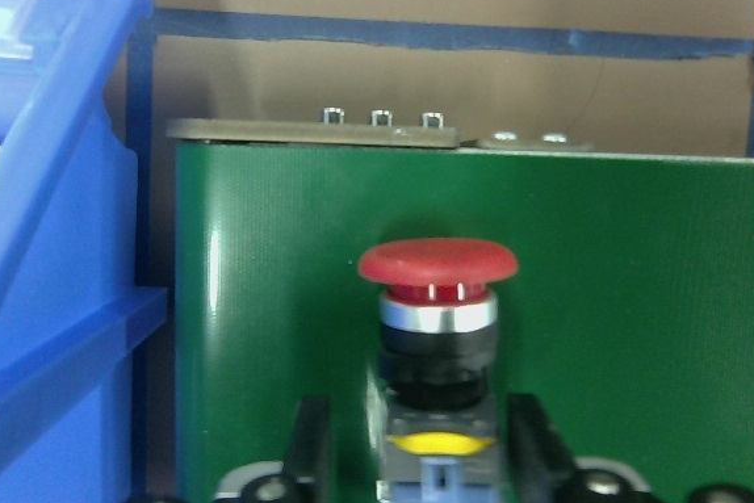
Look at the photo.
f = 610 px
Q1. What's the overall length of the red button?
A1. 40 mm

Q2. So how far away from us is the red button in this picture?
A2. 147 mm

